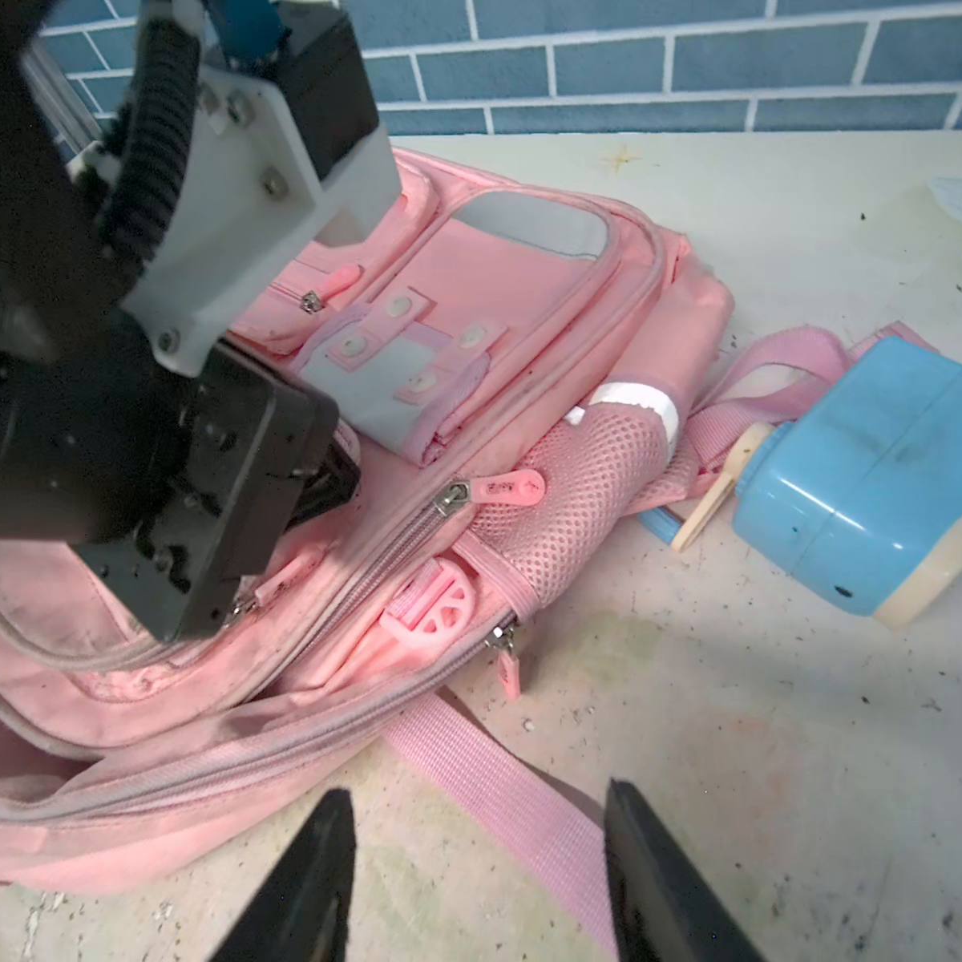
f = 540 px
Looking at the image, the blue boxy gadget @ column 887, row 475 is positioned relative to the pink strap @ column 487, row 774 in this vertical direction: up.
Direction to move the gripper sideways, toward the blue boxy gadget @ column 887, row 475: right.
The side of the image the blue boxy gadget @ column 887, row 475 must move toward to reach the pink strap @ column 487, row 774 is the left.
